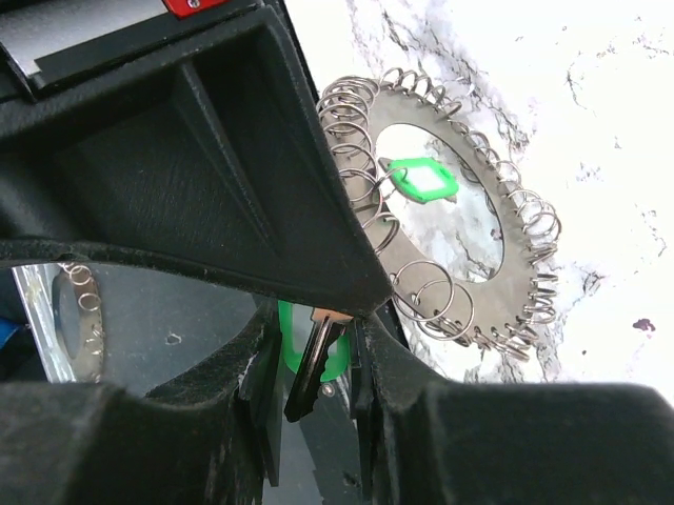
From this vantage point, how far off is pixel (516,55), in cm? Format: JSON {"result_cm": 23.0}
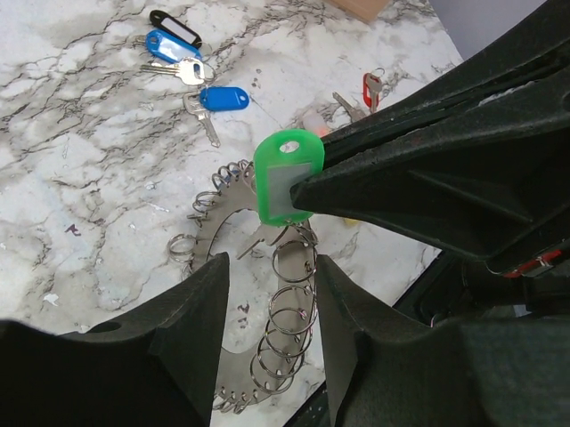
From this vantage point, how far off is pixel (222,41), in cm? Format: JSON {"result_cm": 33.7}
